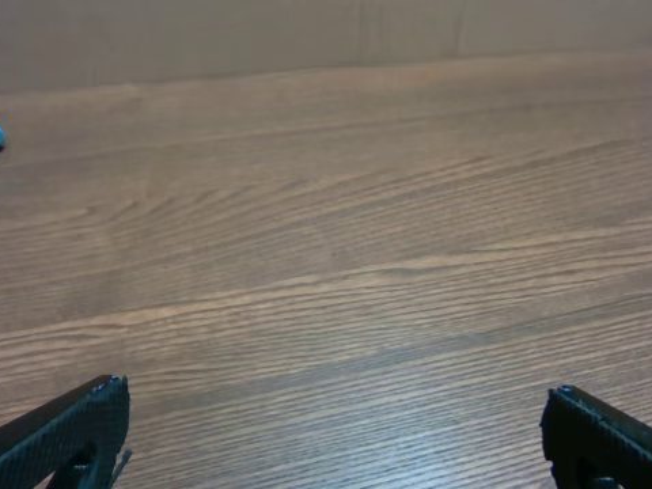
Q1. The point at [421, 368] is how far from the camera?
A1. Estimated at 261 mm.

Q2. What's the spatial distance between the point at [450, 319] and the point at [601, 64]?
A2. ~559 mm

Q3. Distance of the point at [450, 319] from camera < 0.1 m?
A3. Nope

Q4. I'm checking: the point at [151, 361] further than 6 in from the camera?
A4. Yep

